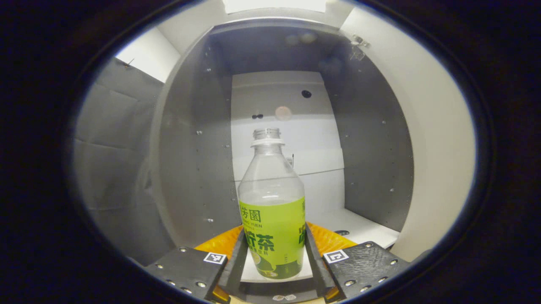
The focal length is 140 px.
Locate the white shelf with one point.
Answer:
[359,223]

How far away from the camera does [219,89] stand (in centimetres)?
29.7

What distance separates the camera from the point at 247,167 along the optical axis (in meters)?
0.40

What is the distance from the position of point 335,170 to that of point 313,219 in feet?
0.64

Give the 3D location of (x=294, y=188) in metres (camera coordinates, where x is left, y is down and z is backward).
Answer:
(-0.020, 0.031, -0.104)

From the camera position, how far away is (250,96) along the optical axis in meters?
0.43

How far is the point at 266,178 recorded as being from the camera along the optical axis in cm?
10.2

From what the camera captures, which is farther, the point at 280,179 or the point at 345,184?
the point at 345,184

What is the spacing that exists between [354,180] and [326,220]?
15.9 cm

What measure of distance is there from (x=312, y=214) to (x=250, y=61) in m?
0.63

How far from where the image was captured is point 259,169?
10.7cm

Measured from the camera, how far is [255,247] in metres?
0.10

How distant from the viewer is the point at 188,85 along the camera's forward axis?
0.15 m

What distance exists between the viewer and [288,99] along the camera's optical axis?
1.425ft

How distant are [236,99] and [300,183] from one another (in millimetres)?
426

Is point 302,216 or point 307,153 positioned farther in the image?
point 307,153

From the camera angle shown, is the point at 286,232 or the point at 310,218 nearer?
the point at 286,232

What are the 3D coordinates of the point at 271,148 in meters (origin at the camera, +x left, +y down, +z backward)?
(-0.002, -0.005, -0.113)
